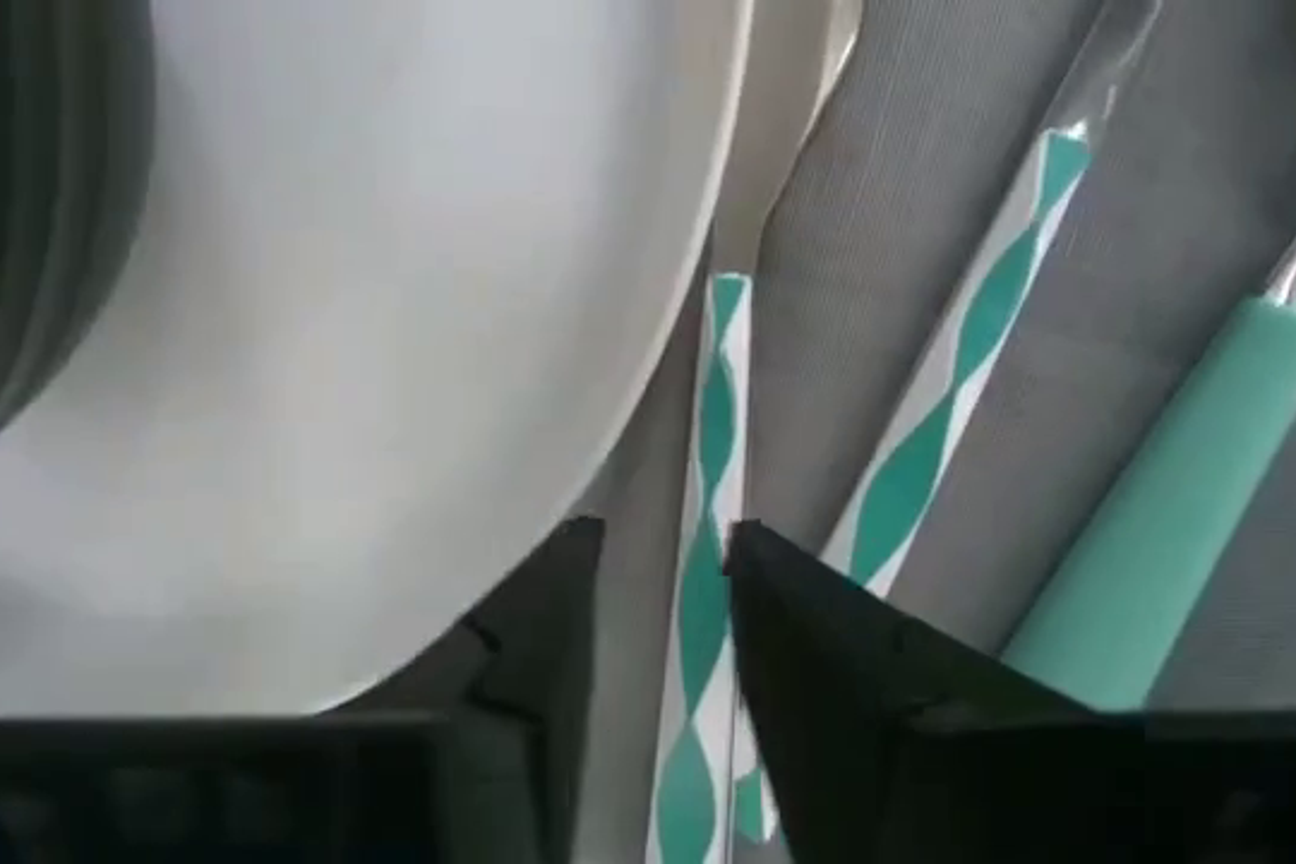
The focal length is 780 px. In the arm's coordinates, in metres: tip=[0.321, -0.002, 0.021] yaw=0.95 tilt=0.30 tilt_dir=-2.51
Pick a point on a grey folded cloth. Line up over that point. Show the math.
Grey folded cloth: at (968, 169)
Where the gripper would land: (704, 506)
Offset right in the picture ≈ 0.035 m
Offset up in the picture ≈ 0.053 m
Picture right, in the arm's axes = (cos(yaw), sin(yaw)) = (cos(0.95), sin(0.95)) = (0.582, 0.813)
Picture up, in the arm's axes = (-sin(yaw), cos(yaw)) = (-0.813, 0.582)
Move = offset right · picture right + offset up · picture up = 0.035 · (0.582, 0.813) + 0.053 · (-0.813, 0.582) = (-0.023, 0.059) m
Goal = tip + move = (0.321, -0.002) + (-0.023, 0.059) = (0.298, 0.057) m
Distance to move = √((-0.023)² + 0.059²) = 0.063 m
Lined up before the move (within 0.02 m)? 0.063 ≥ 0.02, so no
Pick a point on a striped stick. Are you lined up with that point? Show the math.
Striped stick: at (704, 603)
Where the gripper would land: (704, 506)
Offset right in the picture ≈ 0.002 m
Offset up in the picture ≈ -0.016 m
Picture right, in the arm's axes = (cos(yaw), sin(yaw)) = (cos(0.95), sin(0.95)) = (0.582, 0.813)
Picture up, in the arm's axes = (-sin(yaw), cos(yaw)) = (-0.813, 0.582)
Move = offset right · picture right + offset up · picture up = 0.002 · (0.582, 0.813) + (-0.016) · (-0.813, 0.582) = (0.014, -0.008) m
Goal = tip + move = (0.321, -0.002) + (0.014, -0.008) = (0.335, -0.010) m
Distance to move = √(0.014² + (-0.008)²) = 0.016 m
Lined up (within 0.02 m)? 0.016 < 0.02, so yes
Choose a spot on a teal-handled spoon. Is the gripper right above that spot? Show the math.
Teal-handled spoon: at (1196, 457)
Where the gripper would land: (704, 506)
Offset right in the picture ≈ 0.065 m
Offset up in the picture ≈ 0.017 m
Picture right, in the arm's axes = (cos(yaw), sin(yaw)) = (cos(0.95), sin(0.95)) = (0.582, 0.813)
Picture up, in the arm's axes = (-sin(yaw), cos(yaw)) = (-0.813, 0.582)
Move = offset right · picture right + offset up · picture up = 0.065 · (0.582, 0.813) + 0.017 · (-0.813, 0.582) = (0.024, 0.063) m
Goal = tip + move = (0.321, -0.002) + (0.024, 0.063) = (0.345, 0.061) m
Distance to move = √(0.024² + 0.063²) = 0.067 m
Lined up (within 0.02 m)? 0.067 ≥ 0.02, so no
